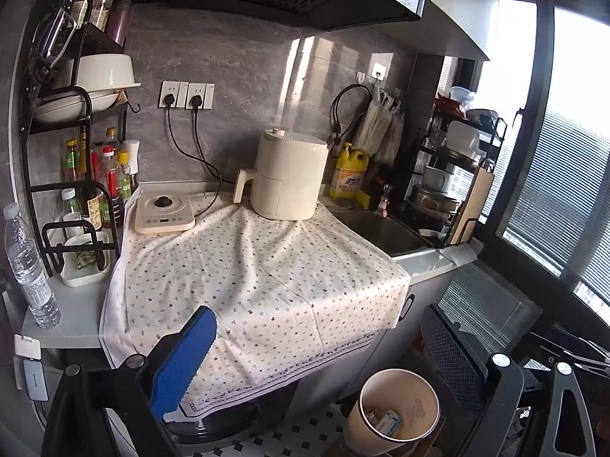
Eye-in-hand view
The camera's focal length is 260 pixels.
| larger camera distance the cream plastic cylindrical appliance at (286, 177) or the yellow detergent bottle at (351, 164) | yellow detergent bottle |
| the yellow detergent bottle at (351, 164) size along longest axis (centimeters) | 21.6 |
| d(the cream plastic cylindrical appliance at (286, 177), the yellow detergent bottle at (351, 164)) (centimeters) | 40.8 |
